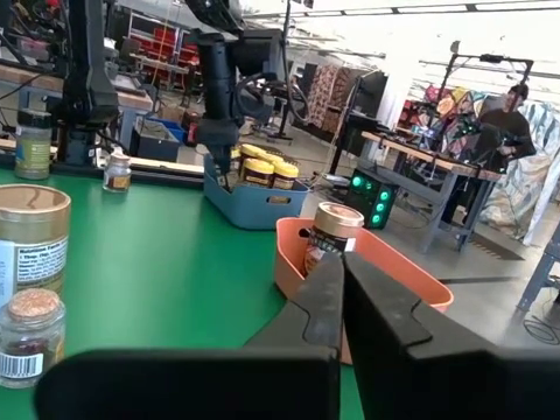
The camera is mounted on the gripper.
<question>Say the move that gets the fingers lined up with the tiny jar at [28, 331].</question>
<answer>left: 193 millimeters / down: 110 millimeters</answer>
<question>Please find the distance between the orange bin at [371, 246] and the gripper's fingertips.</question>
<answer>427 millimeters</answer>
<question>how far till the fingertips are even with the tiny jar at [28, 331]</question>
<answer>111 millimeters</answer>
